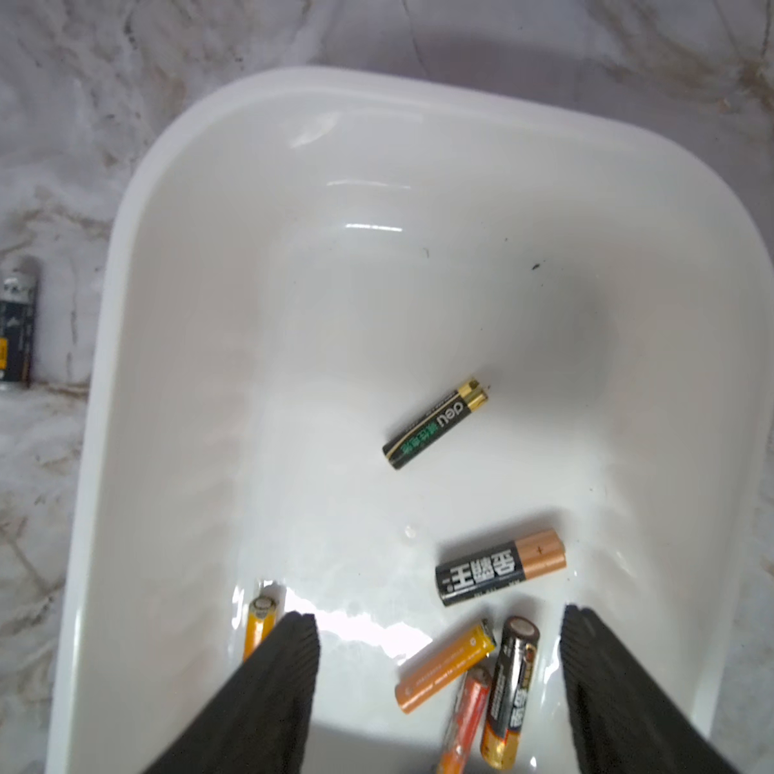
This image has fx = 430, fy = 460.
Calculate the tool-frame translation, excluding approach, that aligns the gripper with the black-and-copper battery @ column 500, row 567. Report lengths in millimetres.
Right by 21 millimetres, then down by 43 millimetres.
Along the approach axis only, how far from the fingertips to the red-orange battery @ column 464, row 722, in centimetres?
Approx. 3.4 centimetres.
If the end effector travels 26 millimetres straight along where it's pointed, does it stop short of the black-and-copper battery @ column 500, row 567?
Yes.
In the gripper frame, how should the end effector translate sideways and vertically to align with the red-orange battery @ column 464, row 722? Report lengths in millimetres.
Right by 8 millimetres, then down by 96 millimetres.
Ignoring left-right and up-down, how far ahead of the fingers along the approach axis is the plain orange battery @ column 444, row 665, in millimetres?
Approx. 43 millimetres.
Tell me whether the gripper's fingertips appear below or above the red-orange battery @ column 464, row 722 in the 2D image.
Above.
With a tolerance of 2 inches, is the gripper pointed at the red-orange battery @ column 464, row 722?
No.
